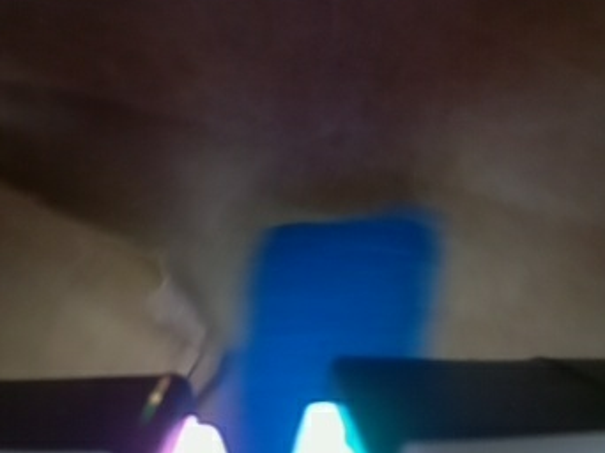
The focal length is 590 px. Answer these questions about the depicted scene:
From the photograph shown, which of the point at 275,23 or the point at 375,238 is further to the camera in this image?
the point at 375,238

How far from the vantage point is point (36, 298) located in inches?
4.04

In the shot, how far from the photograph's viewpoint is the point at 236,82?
0.10 m

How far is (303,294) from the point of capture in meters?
0.11

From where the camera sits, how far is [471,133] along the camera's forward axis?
0.10 metres

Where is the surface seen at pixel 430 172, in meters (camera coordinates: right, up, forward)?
(0.022, 0.009, 0.102)

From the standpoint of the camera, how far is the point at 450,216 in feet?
0.35

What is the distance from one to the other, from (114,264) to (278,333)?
32 mm

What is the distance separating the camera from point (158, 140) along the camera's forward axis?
4.11 inches

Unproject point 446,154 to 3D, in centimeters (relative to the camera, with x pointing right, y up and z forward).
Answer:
(2.4, 1.2, 10.0)

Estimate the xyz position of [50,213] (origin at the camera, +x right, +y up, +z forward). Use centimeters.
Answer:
(-4.6, 0.2, 10.2)

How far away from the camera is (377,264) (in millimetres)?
108

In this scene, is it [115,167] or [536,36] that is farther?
[115,167]

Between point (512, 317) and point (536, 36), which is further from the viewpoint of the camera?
point (512, 317)

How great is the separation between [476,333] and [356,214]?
0.097ft

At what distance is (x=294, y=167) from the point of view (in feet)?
0.34

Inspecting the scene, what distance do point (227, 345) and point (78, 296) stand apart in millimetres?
28

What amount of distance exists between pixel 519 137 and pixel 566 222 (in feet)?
0.06

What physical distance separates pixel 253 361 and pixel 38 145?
5.7 cm

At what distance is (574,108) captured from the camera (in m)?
0.09

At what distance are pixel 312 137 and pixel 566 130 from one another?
40mm
